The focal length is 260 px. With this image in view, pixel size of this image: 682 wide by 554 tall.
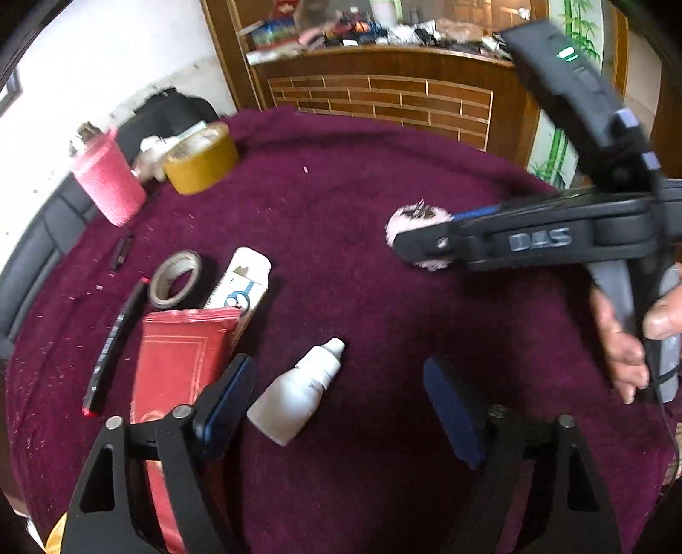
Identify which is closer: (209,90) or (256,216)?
(256,216)

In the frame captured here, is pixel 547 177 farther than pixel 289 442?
Yes

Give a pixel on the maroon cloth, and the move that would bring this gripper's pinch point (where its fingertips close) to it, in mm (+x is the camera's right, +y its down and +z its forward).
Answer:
(362, 307), offset (14, -22, 31)

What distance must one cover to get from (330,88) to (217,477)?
1.081 metres

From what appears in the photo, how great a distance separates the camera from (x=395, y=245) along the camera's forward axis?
0.477 feet

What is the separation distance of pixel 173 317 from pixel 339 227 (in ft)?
0.456

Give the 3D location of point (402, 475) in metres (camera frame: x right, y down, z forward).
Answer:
(0.031, 0.095, 0.103)

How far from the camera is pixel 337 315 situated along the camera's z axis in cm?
16.1

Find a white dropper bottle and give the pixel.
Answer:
(298, 392)

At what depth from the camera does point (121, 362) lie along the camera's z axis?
160 millimetres

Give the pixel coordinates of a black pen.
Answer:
[112, 345]

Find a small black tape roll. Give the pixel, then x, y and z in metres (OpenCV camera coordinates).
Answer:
[174,279], at (-0.142, -0.006, 0.194)

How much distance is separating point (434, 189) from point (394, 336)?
0.476 feet

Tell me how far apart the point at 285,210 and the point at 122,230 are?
27.8 cm

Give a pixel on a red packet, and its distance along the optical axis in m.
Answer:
(178,358), 0.123 m

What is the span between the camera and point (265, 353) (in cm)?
15.3

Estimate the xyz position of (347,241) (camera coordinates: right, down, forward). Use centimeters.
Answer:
(0.6, -3.4, 19.4)

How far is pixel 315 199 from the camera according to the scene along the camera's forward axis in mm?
230

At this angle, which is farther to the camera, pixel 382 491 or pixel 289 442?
pixel 289 442

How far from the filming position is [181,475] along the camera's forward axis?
4.3 centimetres

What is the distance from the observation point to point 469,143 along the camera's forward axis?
0.681 meters

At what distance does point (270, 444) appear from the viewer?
0.396 feet

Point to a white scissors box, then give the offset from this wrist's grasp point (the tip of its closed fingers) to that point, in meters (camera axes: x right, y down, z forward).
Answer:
(242,281), offset (-0.063, -0.038, 0.032)
